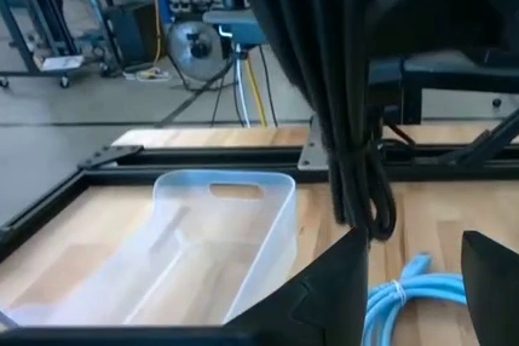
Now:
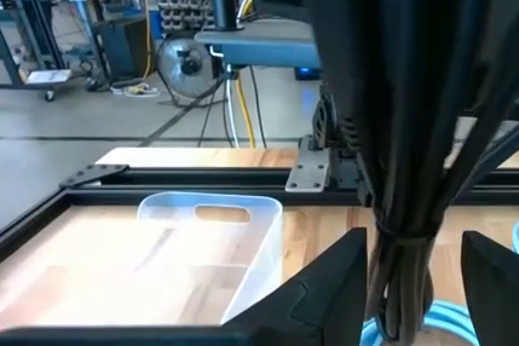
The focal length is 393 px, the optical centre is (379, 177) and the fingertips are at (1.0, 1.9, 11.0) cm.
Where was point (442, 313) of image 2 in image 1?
[455, 286]
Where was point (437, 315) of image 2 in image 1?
[450, 287]
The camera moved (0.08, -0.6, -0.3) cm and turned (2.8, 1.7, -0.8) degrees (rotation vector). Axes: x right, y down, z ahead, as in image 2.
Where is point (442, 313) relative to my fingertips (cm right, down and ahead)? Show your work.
In image 1: (455, 286)
Lens distortion: small
Corrected for the turn = (455, 286) rotated by (-2.8, -1.7, 0.8) degrees = (442, 307)
Disparity in y = 307 − 313 = -6 px, too small to triangulate
Estimated depth ≈ 33.9 cm
Right of the camera = (x − centre x) × depth ÷ focal length = (442 − 379) × 33.9 ÷ 393 = 5.4 cm
Down from the camera = (y − centre y) × depth ÷ focal length = (313 − 177) × 33.9 ÷ 393 = 11.7 cm
Offset = (right, down, depth) − fingertips = (5.4, 11.7, 33.9) − (1.0, 1.9, 11.0) = (4.4, 9.8, 22.9) cm
Would the fingertips close on that exact spot? no
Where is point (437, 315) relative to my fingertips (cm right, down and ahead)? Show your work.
In image 1: (450, 287)
Lens distortion: small
Corrected for the turn = (450, 287) rotated by (-2.8, -1.7, 0.8) degrees = (437, 308)
Disparity in y = 308 − 315 = -7 px, too small to triangulate
Estimated depth ≈ 34.0 cm
Right of the camera = (x − centre x) × depth ÷ focal length = (437 − 379) × 34.0 ÷ 393 = 5.0 cm
Down from the camera = (y − centre y) × depth ÷ focal length = (315 − 177) × 34.0 ÷ 393 = 11.9 cm
Offset = (right, down, depth) − fingertips = (5.0, 11.9, 34.0) − (1.0, 1.9, 11.0) = (4.0, 10.0, 23.0) cm
Would the fingertips close on that exact spot? no
